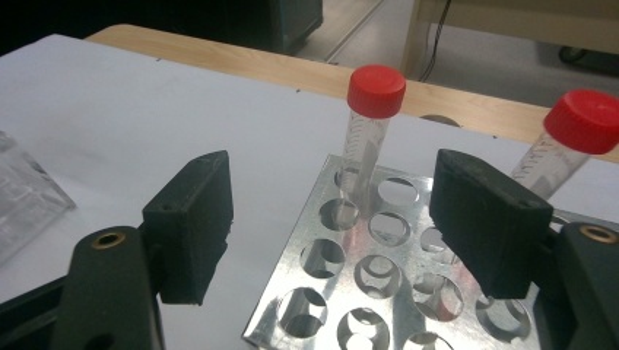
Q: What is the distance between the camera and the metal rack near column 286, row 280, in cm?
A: The metal rack near column 286, row 280 lies at roughly 12.8 cm from the camera.
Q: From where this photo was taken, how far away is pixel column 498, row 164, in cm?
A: Pixel column 498, row 164 lies at roughly 26.9 cm from the camera.
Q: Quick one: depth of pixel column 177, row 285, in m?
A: In camera coordinates, pixel column 177, row 285 has a depth of 0.072 m.
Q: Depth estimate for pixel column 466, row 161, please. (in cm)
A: The estimated depth of pixel column 466, row 161 from the camera is 9.0 cm.
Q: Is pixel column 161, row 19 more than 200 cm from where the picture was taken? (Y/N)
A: N.
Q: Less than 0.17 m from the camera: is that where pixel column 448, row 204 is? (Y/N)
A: Y.
